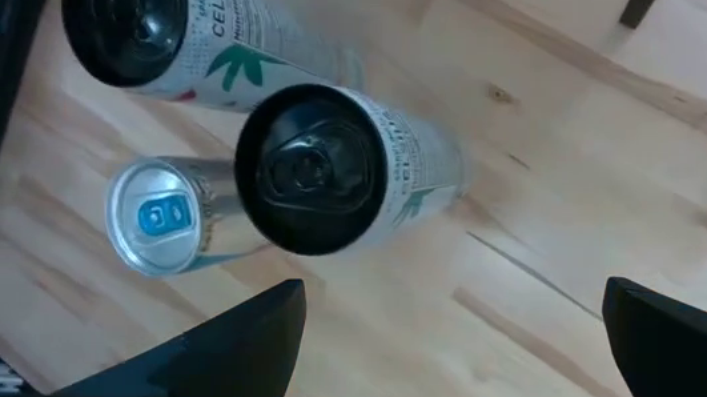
Prompt: Which image direction, left or right, takes a centred tool away from the white can at (205, 48)?
[1] left
[2] right
Response: [2]

Prompt: If a grasp were aimed at the exact centre of this view, on which side of the silver can at (181, 229) would the gripper close, right or left?
[1] left
[2] right
Response: [2]

Prompt: If the white can at (205, 48) were shoved to the right across the picture, would it head toward the middle or the edge?
[1] the edge
[2] the middle
Response: [2]

